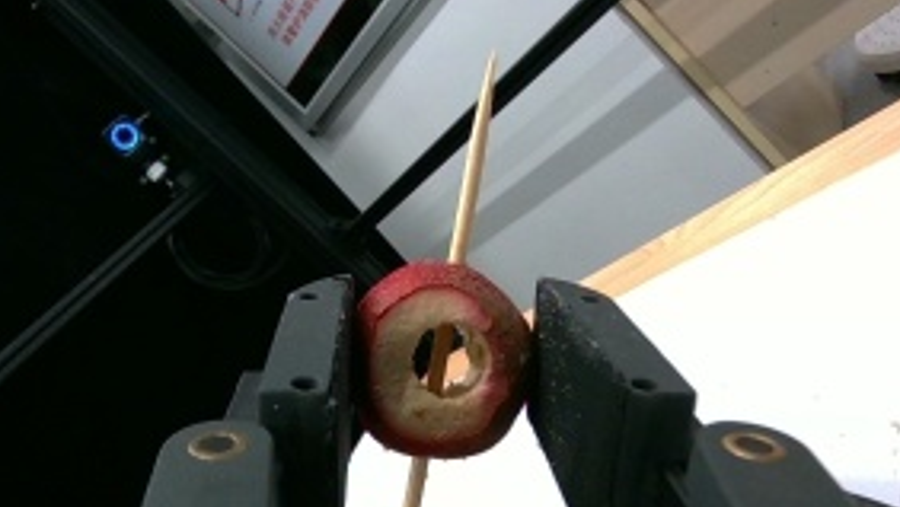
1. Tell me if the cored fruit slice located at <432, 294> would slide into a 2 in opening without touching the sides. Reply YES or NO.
YES.
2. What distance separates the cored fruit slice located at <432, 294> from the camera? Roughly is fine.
10 cm.
